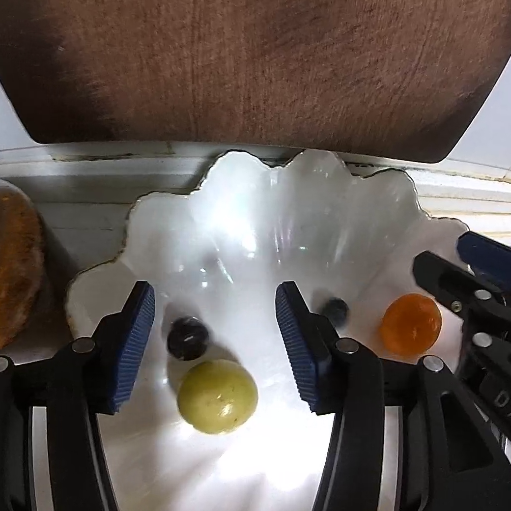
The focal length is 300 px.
Q: Tell me: the large wooden cutting board or the orange fruit at (411, 331), which is nearer the camera?
1: the orange fruit 2: the large wooden cutting board
A: 2
Q: Please determine how far apart the dark plum at (187, 337) and the white scalloped bowl at (267, 212) are.
1: 13.6 inches 2: 3.9 inches 3: 25.5 inches 4: 7.3 inches
A: 2
Q: Tell me the width of the dark plum in the real world.
A: 1.1 inches
